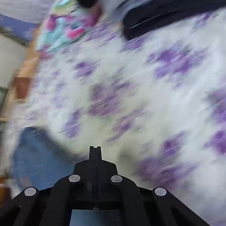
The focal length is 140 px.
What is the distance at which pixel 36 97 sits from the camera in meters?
0.373

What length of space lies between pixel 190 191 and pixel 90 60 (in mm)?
219

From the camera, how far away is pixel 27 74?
0.601 metres

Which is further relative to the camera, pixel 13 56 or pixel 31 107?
pixel 13 56

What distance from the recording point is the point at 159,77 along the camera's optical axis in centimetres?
12.3

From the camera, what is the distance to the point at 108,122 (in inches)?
5.97

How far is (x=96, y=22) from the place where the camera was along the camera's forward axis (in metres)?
0.255

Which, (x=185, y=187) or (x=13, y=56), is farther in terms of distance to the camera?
(x=13, y=56)

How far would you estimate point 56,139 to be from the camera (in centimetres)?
21.8

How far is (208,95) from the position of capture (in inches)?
3.37

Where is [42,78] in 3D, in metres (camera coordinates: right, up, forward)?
(-0.217, 0.107, 0.392)

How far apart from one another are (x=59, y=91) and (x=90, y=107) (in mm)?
105

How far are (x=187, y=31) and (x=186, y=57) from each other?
3.3cm

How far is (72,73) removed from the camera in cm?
24.1

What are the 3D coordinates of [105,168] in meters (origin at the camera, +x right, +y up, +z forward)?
(-0.004, -0.037, 0.088)

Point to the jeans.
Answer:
(34, 160)

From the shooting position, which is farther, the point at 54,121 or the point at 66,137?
the point at 54,121

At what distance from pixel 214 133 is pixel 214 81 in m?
0.039
